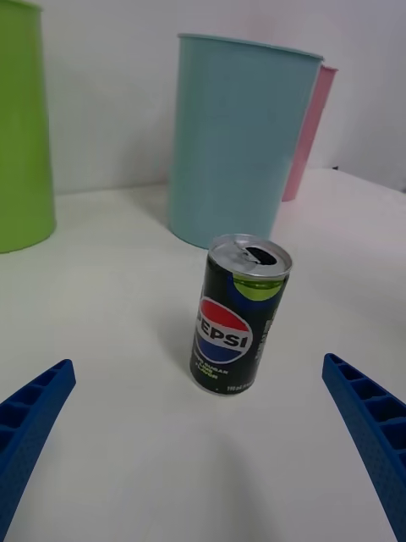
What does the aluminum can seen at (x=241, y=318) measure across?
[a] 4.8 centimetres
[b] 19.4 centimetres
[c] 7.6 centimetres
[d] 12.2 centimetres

a

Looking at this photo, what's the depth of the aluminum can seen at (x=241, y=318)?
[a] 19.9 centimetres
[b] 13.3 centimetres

a

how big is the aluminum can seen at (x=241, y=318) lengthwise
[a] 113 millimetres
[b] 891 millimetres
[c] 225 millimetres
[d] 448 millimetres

a

